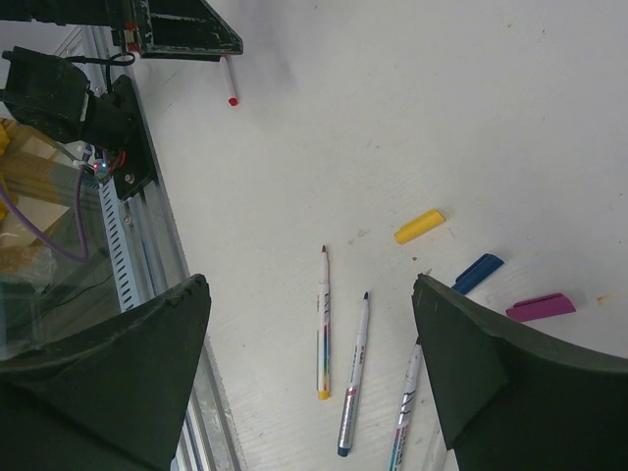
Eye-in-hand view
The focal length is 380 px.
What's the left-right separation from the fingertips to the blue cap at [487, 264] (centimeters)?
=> Right by 12.9 cm.
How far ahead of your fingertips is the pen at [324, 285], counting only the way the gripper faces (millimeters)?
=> Approximately 108 mm.
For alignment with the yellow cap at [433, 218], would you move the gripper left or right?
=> Right.
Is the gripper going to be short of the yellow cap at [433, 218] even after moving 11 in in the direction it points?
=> No.
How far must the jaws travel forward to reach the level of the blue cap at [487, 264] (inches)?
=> Approximately 3.3 in.
